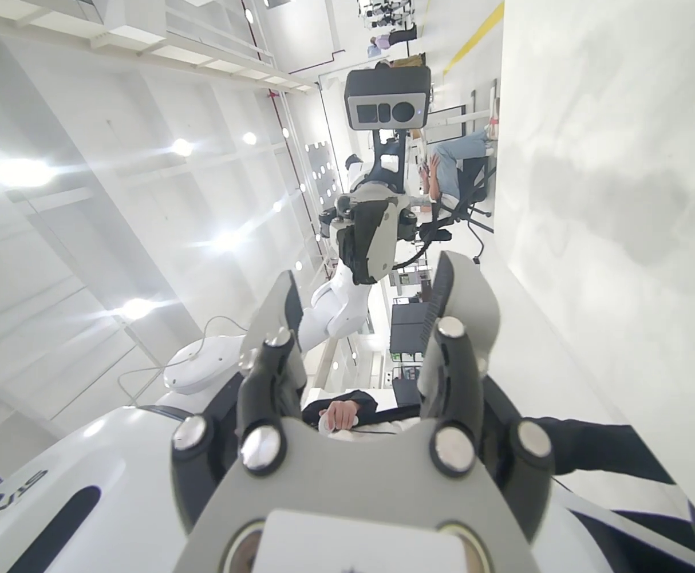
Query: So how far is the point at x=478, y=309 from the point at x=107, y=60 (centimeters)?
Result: 610.0 cm
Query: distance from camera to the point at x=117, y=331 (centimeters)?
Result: Looks like 436.4 cm.
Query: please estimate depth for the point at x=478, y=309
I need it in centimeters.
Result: Its depth is about 8.3 cm.
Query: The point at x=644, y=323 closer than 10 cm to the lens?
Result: No
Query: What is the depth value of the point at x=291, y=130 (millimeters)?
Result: Maybe 6638 mm.
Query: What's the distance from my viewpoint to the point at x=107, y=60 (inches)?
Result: Depth: 146.2 in.
